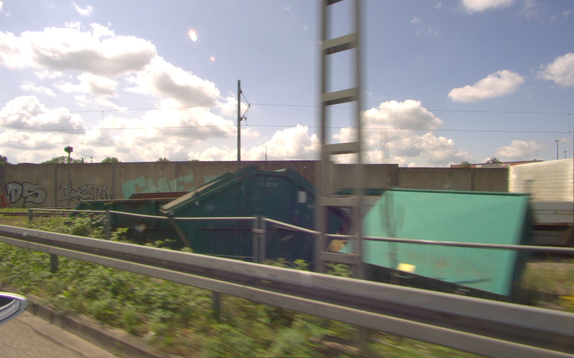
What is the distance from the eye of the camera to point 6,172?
28.0 meters

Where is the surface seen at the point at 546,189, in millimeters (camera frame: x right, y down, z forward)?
(7397, 140, 8360)

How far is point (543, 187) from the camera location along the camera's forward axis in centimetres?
849

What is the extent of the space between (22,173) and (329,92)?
35.8m

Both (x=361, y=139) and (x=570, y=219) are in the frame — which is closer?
(x=361, y=139)

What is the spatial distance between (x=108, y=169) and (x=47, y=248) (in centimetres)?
2478

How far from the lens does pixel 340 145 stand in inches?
86.1

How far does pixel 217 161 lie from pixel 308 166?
296 inches

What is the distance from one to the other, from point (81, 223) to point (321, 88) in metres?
6.44

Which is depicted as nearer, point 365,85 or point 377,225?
point 365,85

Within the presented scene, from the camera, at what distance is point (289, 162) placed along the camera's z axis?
23.4 m

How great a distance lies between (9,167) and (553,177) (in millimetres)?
39311

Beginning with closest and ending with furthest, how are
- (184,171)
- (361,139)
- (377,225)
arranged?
(361,139) < (377,225) < (184,171)

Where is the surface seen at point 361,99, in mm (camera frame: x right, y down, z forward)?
(540, -594, 2129)

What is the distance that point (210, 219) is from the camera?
4.82 metres

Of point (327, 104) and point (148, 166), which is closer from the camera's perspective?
point (327, 104)

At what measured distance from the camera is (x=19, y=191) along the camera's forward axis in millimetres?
27673

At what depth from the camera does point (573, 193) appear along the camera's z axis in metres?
7.52

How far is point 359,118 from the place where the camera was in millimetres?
2131

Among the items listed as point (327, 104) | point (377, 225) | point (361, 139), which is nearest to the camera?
point (361, 139)

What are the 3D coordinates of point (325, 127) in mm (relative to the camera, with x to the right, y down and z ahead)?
(298, -426, 2274)

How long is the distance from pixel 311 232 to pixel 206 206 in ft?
6.65

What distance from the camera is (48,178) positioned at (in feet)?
88.7
